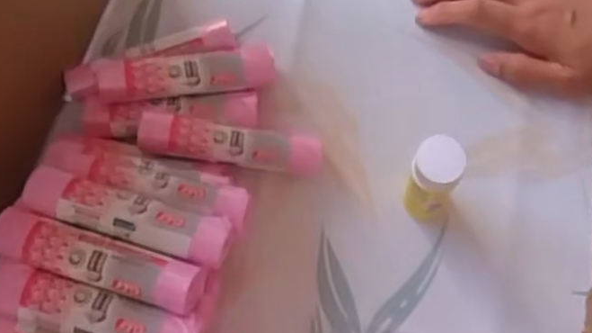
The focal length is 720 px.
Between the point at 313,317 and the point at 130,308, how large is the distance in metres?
0.135

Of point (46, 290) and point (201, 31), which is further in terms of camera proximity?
point (201, 31)

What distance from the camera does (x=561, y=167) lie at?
0.500 m

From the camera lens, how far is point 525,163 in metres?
0.503

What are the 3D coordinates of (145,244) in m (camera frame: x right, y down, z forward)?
(-0.086, 0.044, 0.414)

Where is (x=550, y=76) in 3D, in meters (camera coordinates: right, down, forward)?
(0.177, -0.063, 0.496)

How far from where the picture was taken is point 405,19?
53.3cm

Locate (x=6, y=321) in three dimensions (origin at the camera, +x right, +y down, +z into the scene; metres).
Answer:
(-0.164, 0.088, 0.416)

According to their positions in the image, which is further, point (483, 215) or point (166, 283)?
point (483, 215)

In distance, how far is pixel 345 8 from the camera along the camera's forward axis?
21.30 inches

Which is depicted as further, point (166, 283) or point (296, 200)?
point (296, 200)

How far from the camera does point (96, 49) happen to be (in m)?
0.546

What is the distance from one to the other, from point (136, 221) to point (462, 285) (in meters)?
0.218

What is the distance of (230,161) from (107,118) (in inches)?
3.72

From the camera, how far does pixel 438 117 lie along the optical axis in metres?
0.513

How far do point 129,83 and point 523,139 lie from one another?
0.276m

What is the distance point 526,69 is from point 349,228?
0.551 ft

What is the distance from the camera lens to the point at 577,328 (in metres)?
0.465

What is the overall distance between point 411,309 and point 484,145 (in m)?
0.127

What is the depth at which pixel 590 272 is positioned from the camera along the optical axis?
0.472 m

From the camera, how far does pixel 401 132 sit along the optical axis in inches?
20.23
